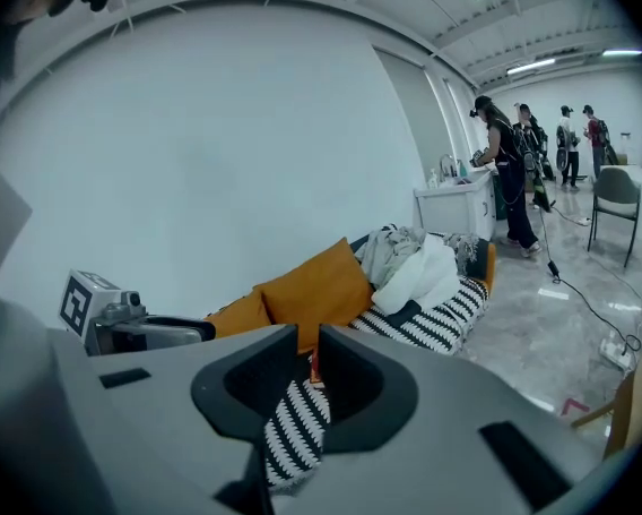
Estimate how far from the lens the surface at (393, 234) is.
It's 1.01 metres away.
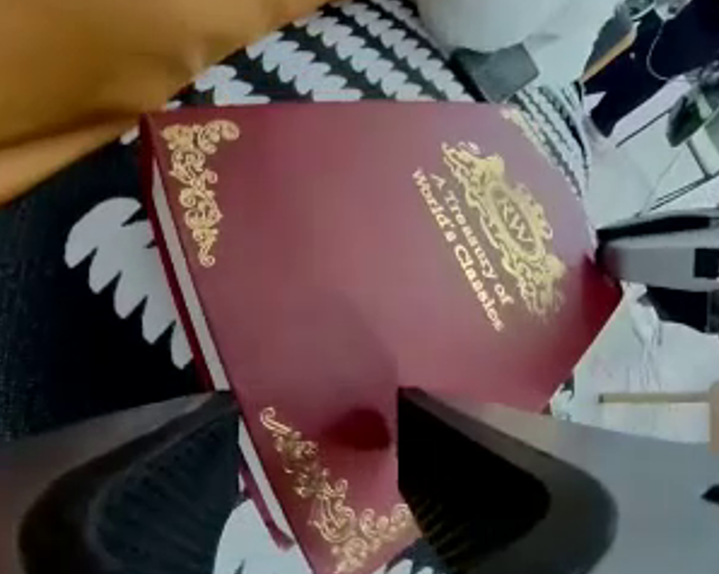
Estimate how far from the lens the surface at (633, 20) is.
It's 0.57 metres away.
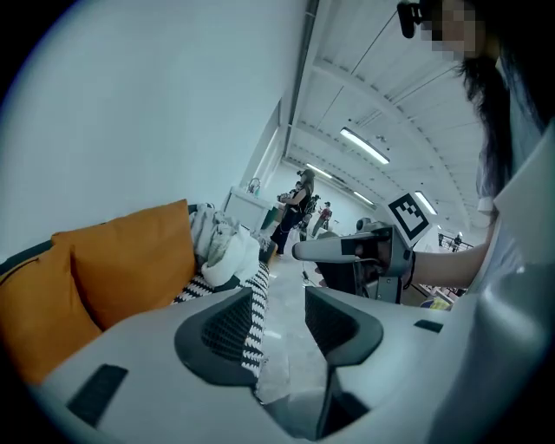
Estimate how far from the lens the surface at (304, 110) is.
It's 2.32 metres away.
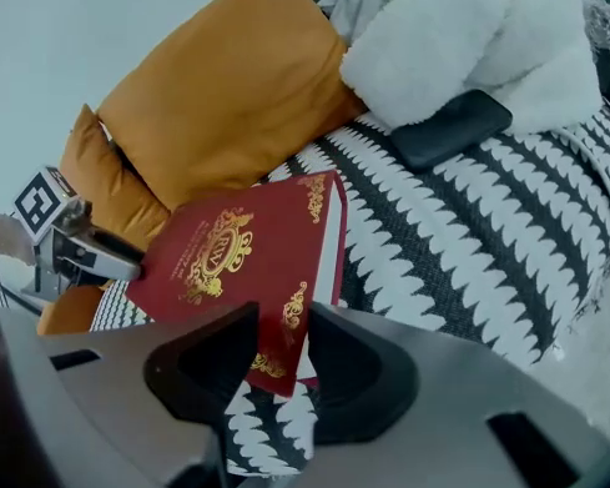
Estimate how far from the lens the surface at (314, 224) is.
It's 0.13 metres away.
